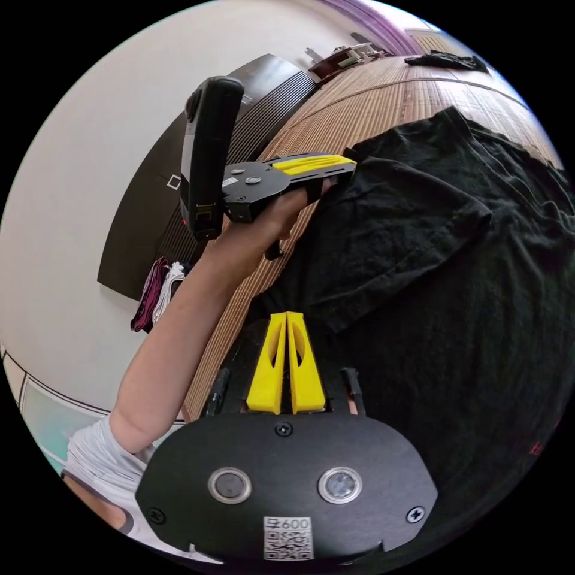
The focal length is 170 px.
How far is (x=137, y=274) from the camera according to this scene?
3.985ft

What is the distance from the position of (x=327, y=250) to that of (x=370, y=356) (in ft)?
0.574

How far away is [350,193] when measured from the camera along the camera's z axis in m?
0.262

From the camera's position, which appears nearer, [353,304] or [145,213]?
[353,304]

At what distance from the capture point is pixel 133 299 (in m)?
1.268

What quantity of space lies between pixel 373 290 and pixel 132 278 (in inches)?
72.68

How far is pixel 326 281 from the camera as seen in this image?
0.253 m

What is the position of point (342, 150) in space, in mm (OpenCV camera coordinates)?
(153, -378, 326)

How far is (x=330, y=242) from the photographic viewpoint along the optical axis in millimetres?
268

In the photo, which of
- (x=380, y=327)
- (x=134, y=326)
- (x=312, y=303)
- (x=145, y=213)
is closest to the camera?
(x=380, y=327)

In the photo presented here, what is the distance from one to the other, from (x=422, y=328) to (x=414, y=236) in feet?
0.371

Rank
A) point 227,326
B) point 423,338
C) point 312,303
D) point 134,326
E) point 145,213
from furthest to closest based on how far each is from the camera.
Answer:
point 145,213 → point 134,326 → point 227,326 → point 312,303 → point 423,338

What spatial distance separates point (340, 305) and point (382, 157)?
0.297 meters

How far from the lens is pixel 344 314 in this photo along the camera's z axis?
8.47 inches

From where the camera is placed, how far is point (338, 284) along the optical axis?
0.769 feet

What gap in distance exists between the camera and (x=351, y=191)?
26.1 centimetres

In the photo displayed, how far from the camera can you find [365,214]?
22.9 centimetres

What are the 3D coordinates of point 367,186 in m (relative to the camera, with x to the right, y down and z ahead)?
(0.147, -0.191, 0.238)

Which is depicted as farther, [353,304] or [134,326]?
[134,326]

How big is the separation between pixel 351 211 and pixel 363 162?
0.426ft

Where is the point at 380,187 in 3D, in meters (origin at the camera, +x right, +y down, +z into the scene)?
(0.159, -0.178, 0.217)

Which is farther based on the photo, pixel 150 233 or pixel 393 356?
pixel 150 233

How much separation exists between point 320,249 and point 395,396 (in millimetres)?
243
